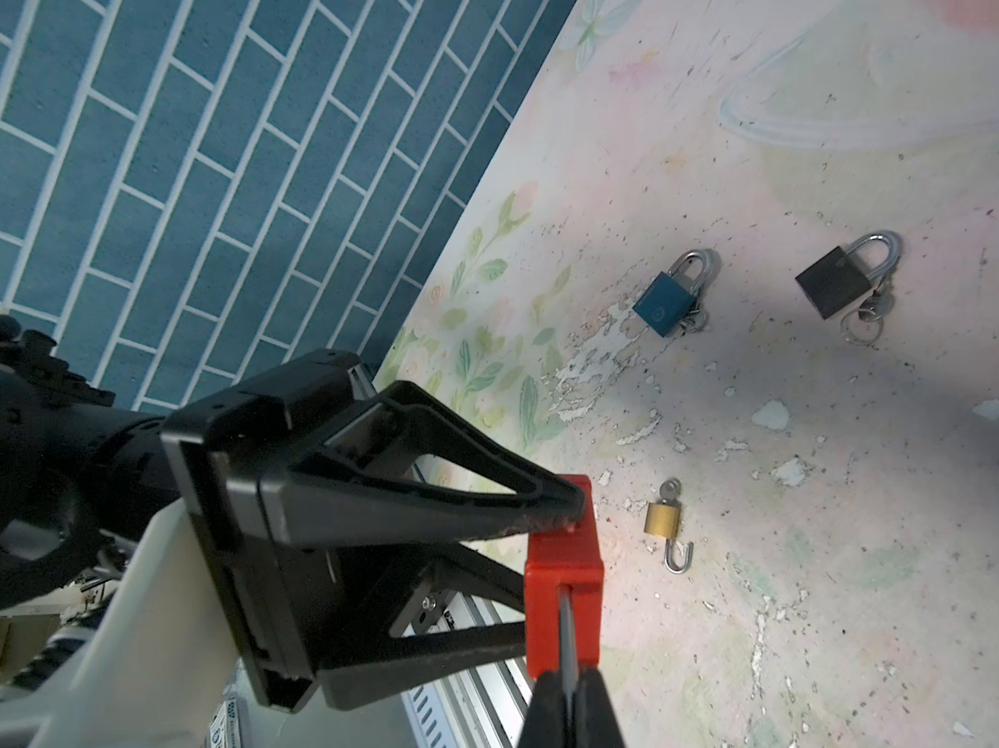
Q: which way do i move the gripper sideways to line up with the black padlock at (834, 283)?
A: Right
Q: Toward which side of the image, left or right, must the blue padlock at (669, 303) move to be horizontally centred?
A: Left
